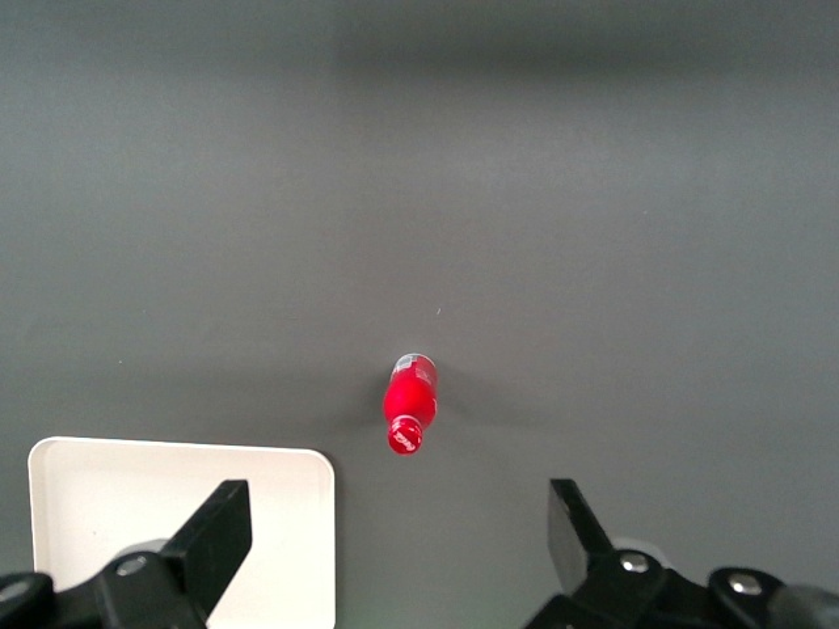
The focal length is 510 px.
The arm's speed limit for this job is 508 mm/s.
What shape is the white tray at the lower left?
It is a rectangle with rounded corners.
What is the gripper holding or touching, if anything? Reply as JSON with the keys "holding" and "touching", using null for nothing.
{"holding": null, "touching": null}
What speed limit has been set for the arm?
The arm's speed limit is 508 mm/s.
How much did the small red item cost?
Can't tell from the photo.
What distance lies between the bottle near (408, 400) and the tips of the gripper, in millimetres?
Around 307 millimetres, I'd say.
